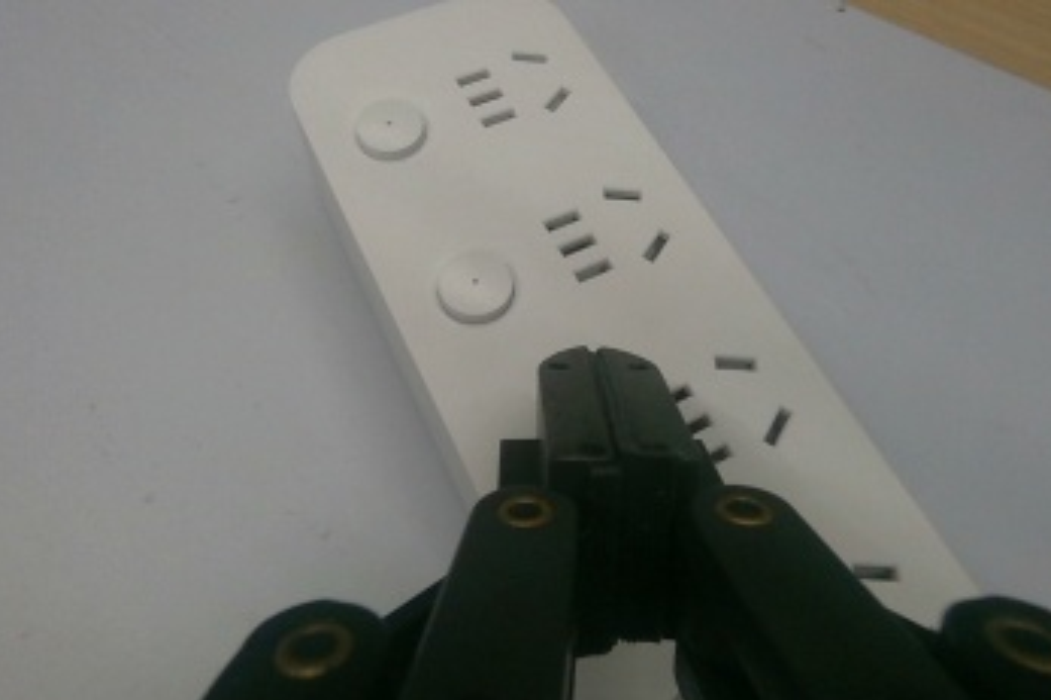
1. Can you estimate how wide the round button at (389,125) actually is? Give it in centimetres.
Maybe 1.4 centimetres.
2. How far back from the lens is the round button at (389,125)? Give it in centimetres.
Its depth is about 13.6 centimetres.
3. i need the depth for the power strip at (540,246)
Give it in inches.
The camera is 5.0 inches from the power strip at (540,246).
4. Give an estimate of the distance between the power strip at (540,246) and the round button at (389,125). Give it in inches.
1.6 inches or so.
